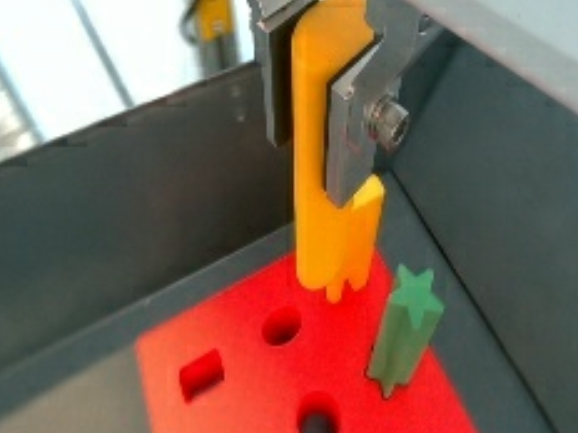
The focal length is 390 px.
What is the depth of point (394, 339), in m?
0.270
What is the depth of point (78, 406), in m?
0.364
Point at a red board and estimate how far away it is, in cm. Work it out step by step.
Position in the image: (235, 381)
Edges: (148, 400), (459, 400)
Size in pixels = 459 - 148 = 311 px
True size ≈ 25.6 cm
Depth = focal length * true size / size in pixels = 390 * 25.6 / 311 = 32.1 cm
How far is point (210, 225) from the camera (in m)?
0.413
